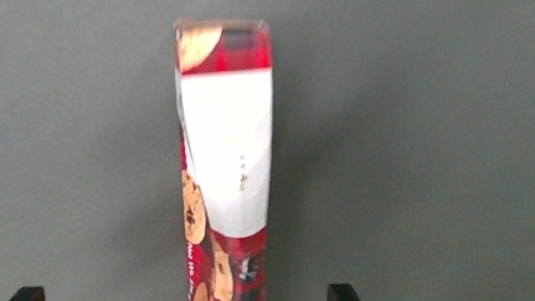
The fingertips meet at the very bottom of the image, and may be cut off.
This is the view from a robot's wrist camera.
Estimate the left/right move needed to align the gripper with the red cookie box near x=226, y=213. Tell me briefly.

Roughly 0.7 inches right for the red cookie box near x=226, y=213.

Going 4 inches along the direction the fingers point: short of the red cookie box near x=226, y=213 still?

No.

